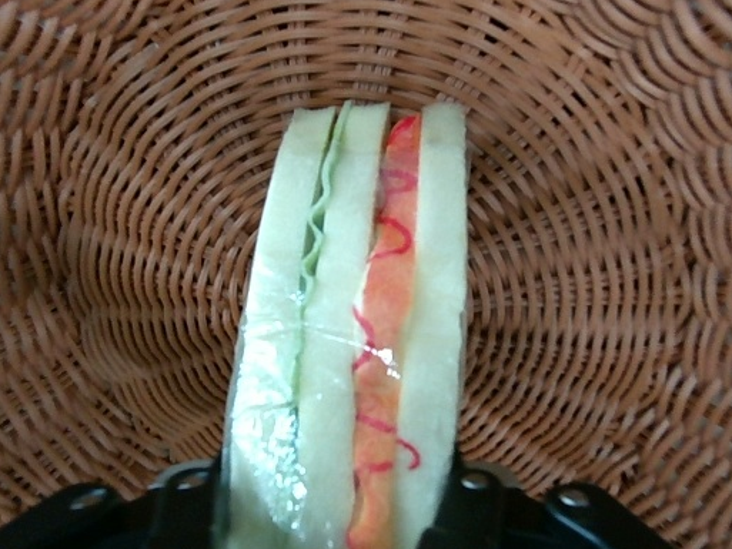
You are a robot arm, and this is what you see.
the spot at pixel (9, 110) vs the sandwich @ (351, 318) nearer	The sandwich @ (351, 318)
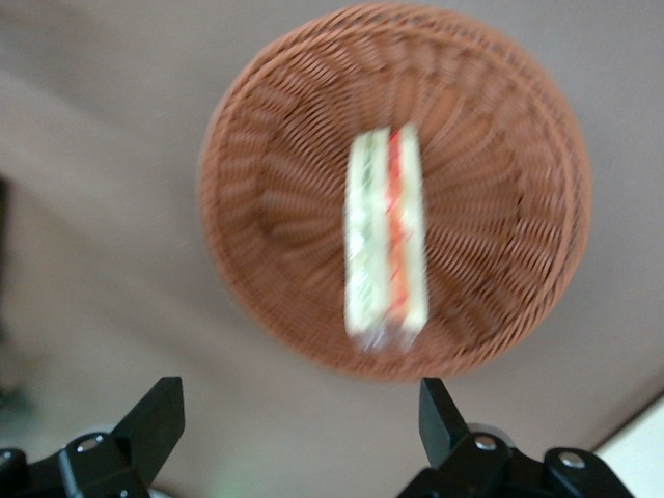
the basket @ (260, 176) vs the spot at pixel (139, 446) nearer	The spot at pixel (139, 446)
